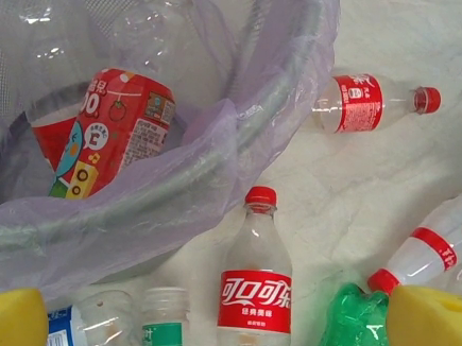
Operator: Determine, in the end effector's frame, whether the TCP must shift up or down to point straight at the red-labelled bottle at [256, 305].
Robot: Down
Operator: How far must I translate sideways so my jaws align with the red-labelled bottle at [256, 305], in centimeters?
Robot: Right: 3.4 cm
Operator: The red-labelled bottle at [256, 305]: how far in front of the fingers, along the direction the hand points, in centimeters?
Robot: 17.6 cm
